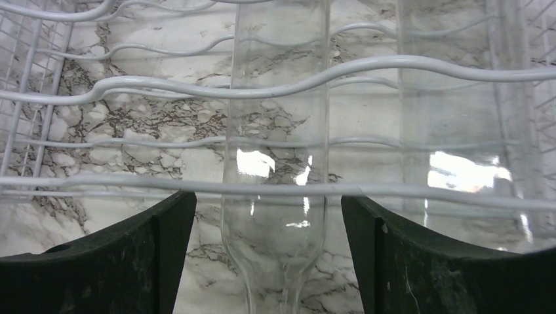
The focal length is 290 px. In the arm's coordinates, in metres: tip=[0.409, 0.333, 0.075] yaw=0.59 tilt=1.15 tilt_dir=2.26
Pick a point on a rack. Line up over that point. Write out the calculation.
Rack: pixel (47, 29)
Going straight down, the gripper lands at: (287, 204)
Error right in the image ≈ -0.240 m
Error up in the image ≈ 0.180 m
Image right, in the arm's axes = (cos(yaw), sin(yaw)) = (cos(0.59), sin(0.59)) = (0.831, 0.556)
Image up, in the arm's axes = (-sin(yaw), cos(yaw)) = (-0.556, 0.831)
Move = error right · image right + error up · image up = -0.240 · (0.831, 0.556) + 0.180 · (-0.556, 0.831) = (-0.300, 0.016) m
Goal = tip + move = (0.409, 0.333) + (-0.300, 0.016) = (0.109, 0.349) m
Distance to move = √((-0.300)² + 0.016²) = 0.300 m
Lined up to begin with (within 0.02 m)? 0.300 ≥ 0.02, so no
